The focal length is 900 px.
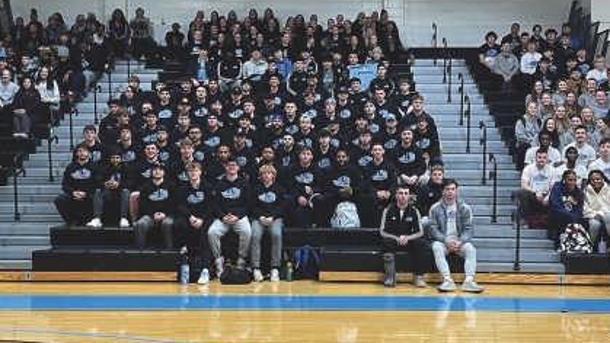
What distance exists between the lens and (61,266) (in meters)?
11.8

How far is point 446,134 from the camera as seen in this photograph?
16744mm

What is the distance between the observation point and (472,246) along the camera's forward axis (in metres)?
11.6

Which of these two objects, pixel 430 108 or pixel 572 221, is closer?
pixel 572 221

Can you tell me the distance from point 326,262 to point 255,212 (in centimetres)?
117

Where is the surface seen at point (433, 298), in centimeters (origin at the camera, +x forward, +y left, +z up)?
(1042, -148, -147)

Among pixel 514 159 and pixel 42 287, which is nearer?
pixel 42 287

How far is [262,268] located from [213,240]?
0.81 meters

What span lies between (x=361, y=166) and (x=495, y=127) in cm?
472

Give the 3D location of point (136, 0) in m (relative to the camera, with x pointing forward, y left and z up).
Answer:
(21.81, 4.08, 4.14)

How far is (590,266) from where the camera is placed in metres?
11.7

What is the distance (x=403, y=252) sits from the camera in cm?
1169

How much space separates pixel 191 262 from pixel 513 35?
1019cm

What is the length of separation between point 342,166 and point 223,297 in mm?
3147

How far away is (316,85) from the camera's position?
51.8 ft

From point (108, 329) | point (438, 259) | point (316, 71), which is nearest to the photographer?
point (108, 329)

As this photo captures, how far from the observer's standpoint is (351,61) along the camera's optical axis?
17220 mm

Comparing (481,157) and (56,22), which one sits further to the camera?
(56,22)

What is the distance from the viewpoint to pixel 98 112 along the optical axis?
1748 cm

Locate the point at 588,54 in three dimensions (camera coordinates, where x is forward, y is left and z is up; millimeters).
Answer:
(19609, -6197, 2558)

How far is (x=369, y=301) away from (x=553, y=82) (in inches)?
330

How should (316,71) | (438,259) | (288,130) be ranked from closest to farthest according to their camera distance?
(438,259), (288,130), (316,71)

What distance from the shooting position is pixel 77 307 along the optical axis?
9.69 metres
